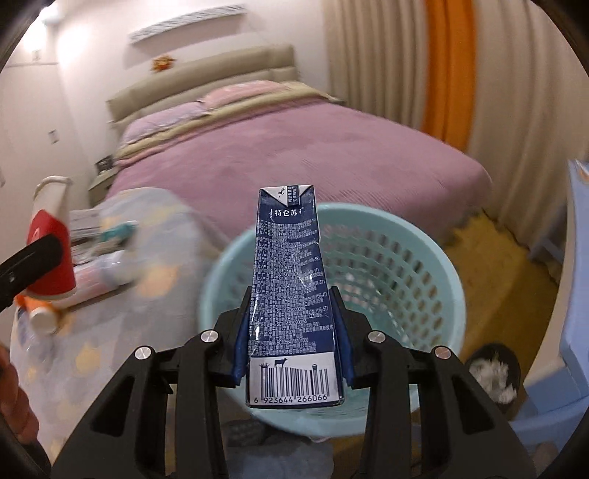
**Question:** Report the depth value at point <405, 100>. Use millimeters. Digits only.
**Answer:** 1411

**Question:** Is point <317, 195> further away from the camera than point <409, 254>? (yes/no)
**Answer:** Yes

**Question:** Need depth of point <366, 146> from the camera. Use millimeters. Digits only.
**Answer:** 849

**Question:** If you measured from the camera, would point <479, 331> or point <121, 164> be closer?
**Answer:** point <479, 331>

